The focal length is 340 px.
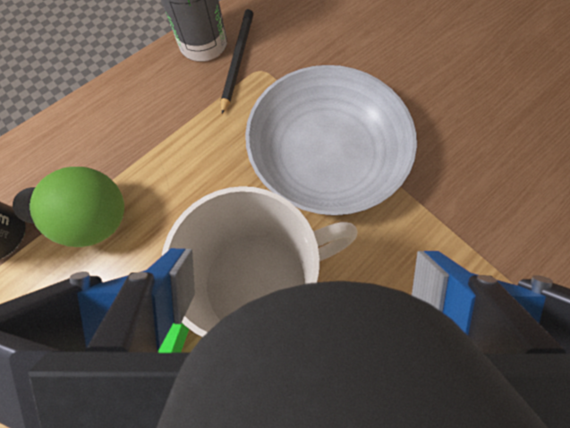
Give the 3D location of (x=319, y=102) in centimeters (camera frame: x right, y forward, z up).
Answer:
(3.4, 34.2, 11.2)

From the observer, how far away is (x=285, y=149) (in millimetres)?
332

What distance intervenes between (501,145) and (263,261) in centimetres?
26.0

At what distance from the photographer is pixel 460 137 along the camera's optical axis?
1.118 ft

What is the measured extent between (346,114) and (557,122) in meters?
0.214

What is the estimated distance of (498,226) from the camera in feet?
1.021

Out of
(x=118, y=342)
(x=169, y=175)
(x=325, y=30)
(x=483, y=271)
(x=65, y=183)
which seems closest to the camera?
(x=118, y=342)

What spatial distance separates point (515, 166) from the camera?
330mm

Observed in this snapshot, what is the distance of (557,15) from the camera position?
0.389 metres

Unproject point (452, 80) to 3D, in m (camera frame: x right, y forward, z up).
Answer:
(0.178, 0.363, 0.142)

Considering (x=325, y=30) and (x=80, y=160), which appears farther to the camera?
(x=325, y=30)

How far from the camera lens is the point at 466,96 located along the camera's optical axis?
35.6 centimetres

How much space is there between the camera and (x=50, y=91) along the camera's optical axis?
58.93 inches

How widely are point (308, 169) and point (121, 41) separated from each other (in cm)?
166.4

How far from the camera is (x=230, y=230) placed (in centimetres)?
27.3

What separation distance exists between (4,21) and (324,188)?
209.7cm

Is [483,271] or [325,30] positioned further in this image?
[325,30]
